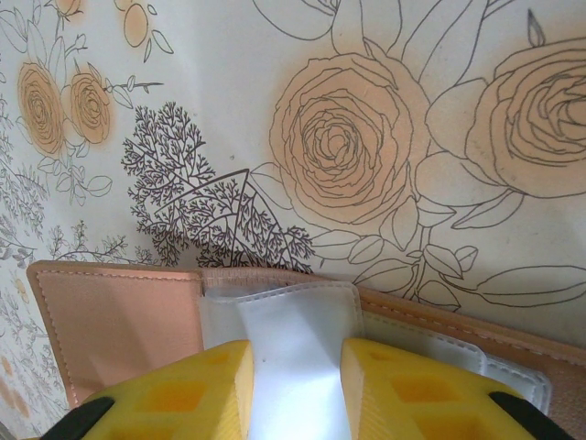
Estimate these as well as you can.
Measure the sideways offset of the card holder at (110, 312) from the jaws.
The left/right displacement of the card holder at (110, 312) relative to the tool tip is 0.058 m left.
